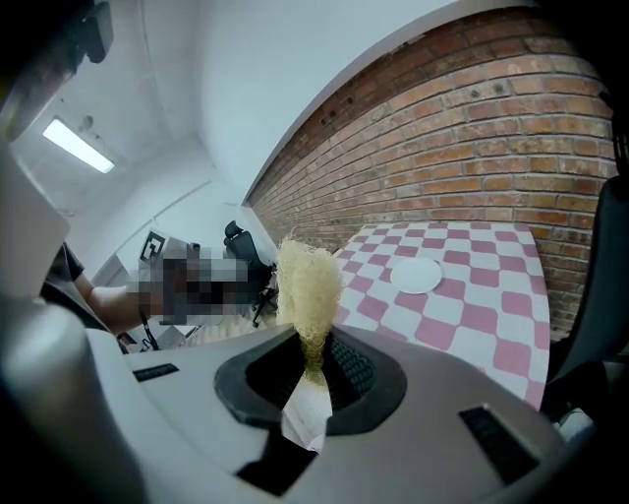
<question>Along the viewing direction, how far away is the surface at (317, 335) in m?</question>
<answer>Approximately 0.09 metres.</answer>
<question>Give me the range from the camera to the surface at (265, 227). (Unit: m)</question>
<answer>Approximately 2.70 metres.</answer>
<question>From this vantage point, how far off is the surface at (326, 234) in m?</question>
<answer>Approximately 1.30 metres.</answer>
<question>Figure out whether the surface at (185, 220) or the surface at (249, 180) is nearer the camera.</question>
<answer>The surface at (249, 180).</answer>
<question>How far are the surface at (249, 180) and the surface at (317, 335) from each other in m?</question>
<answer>Approximately 1.77 metres.</answer>
